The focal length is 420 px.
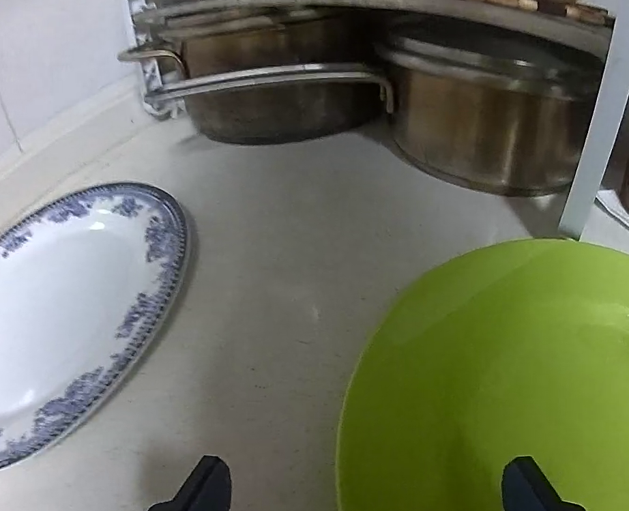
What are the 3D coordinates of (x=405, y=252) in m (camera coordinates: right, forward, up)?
(0.046, 0.209, 0.002)

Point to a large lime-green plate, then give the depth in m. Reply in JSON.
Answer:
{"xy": [542, 364], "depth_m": 0.147}

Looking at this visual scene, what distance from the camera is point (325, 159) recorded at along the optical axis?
0.289 m

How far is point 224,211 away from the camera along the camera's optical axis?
0.831ft

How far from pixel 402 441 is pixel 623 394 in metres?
0.101

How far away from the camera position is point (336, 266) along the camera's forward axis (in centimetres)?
20.5

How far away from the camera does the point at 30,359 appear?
0.183m

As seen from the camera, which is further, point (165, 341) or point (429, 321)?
point (165, 341)

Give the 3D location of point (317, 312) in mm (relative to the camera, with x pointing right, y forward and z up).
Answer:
(1, 183, -25)

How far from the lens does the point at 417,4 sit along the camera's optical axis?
0.565 ft

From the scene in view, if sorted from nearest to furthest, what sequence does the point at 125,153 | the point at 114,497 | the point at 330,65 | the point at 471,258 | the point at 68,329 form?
the point at 114,497 → the point at 471,258 → the point at 68,329 → the point at 330,65 → the point at 125,153

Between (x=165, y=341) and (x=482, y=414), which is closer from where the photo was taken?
(x=482, y=414)

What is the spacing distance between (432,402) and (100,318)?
16.7 cm

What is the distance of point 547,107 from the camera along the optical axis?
195 millimetres

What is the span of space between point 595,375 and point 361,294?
11.0 cm

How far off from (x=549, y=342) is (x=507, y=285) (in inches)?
1.22

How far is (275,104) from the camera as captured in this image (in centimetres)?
28.9

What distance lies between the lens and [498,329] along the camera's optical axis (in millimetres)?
157
